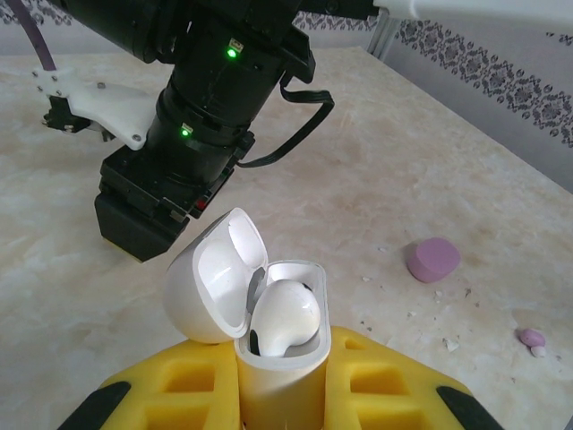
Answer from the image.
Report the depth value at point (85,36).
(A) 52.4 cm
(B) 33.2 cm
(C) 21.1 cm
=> A
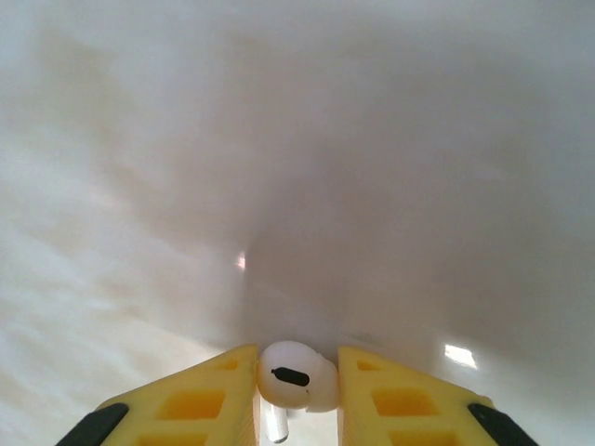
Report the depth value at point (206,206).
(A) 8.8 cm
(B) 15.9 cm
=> A
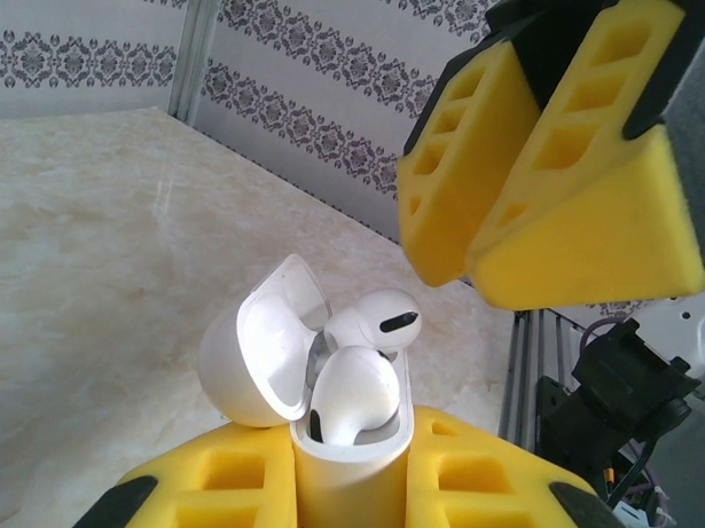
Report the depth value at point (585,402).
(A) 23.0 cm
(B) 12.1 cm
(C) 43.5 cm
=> C
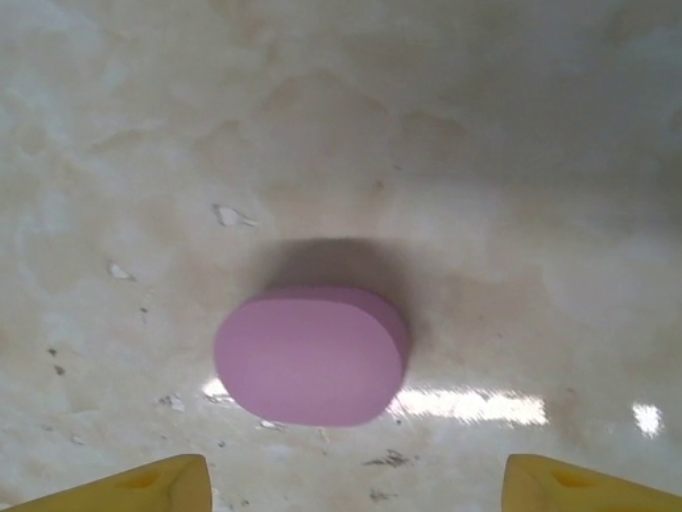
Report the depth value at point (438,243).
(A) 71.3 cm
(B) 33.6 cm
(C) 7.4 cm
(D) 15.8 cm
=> D
